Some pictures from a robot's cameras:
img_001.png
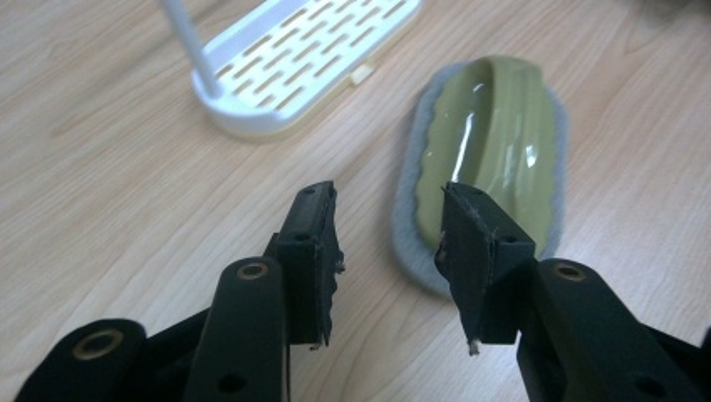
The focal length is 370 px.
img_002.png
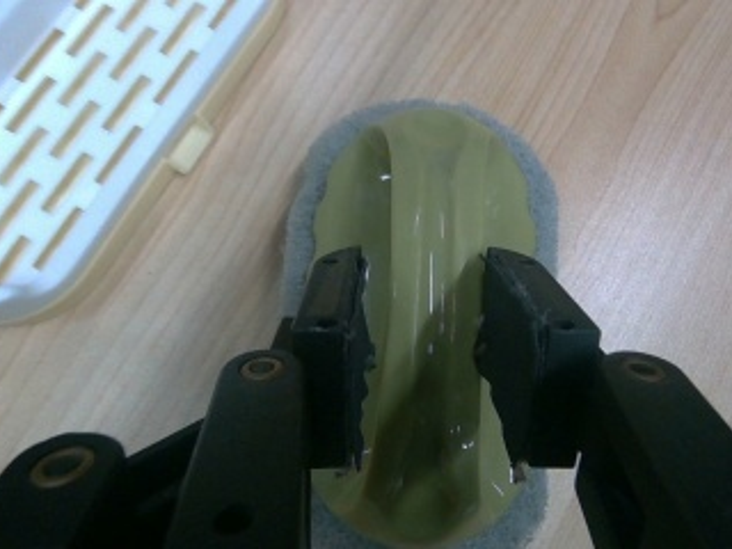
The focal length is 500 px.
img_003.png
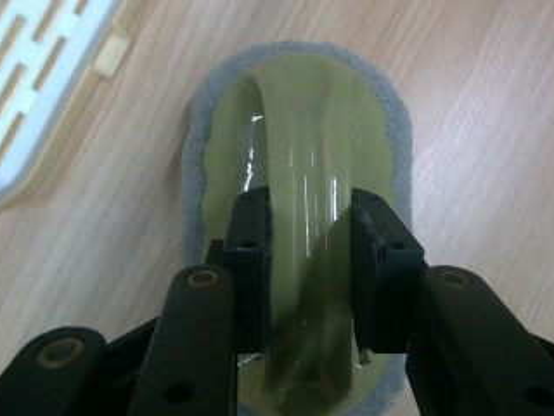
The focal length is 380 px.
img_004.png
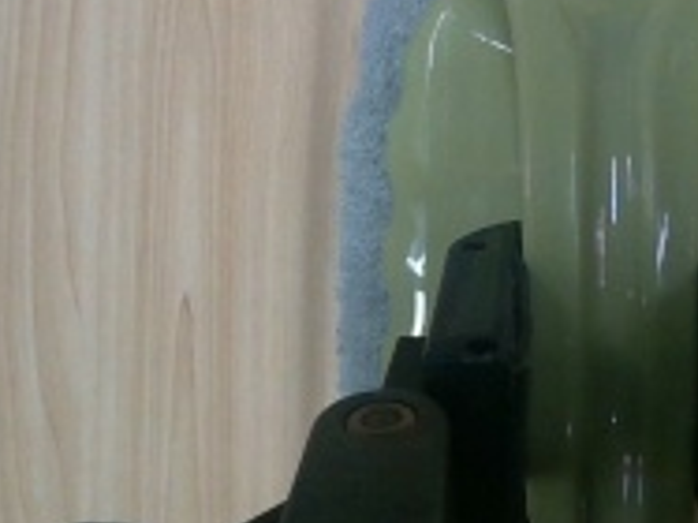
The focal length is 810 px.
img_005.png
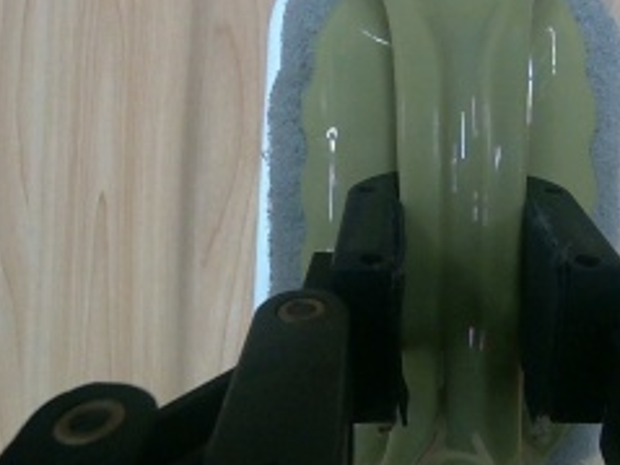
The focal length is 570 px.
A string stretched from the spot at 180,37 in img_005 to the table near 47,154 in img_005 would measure 9.1 cm.
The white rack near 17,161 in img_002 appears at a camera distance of 16.0 cm.
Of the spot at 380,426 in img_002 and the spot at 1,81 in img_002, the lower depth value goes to the spot at 380,426 in img_002.
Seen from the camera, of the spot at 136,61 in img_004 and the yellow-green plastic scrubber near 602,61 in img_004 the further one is the spot at 136,61 in img_004.
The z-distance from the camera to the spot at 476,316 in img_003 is 6.2 cm.
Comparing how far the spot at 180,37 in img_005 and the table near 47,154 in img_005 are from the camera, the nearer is the spot at 180,37 in img_005.
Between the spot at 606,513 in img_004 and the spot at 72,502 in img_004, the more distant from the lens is the spot at 72,502 in img_004.
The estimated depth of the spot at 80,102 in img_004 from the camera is 27.9 cm.
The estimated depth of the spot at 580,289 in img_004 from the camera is 8.9 cm.
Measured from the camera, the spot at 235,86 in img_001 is 21.2 cm away.
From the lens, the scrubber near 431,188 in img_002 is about 9.6 cm away.
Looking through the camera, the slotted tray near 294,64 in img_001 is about 21.8 cm away.
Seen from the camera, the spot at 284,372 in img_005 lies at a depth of 6.4 cm.
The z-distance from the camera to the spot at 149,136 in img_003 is 14.9 cm.
